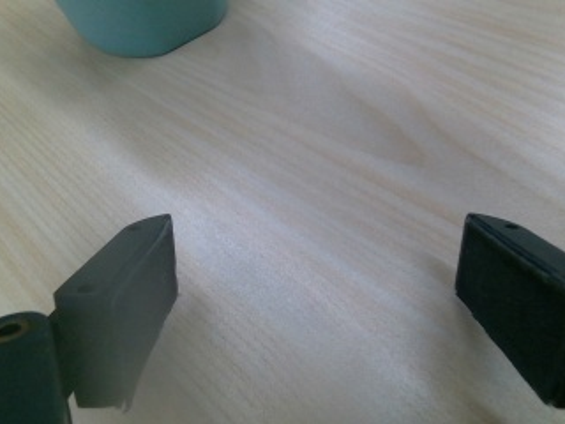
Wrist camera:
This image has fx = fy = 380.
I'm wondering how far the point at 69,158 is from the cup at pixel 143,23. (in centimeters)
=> 5.9
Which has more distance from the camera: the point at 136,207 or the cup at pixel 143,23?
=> cup at pixel 143,23
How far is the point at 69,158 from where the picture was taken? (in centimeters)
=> 13.9
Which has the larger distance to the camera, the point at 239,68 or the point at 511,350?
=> point at 239,68
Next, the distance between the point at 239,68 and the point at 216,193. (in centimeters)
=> 6.1
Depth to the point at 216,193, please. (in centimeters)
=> 12.9
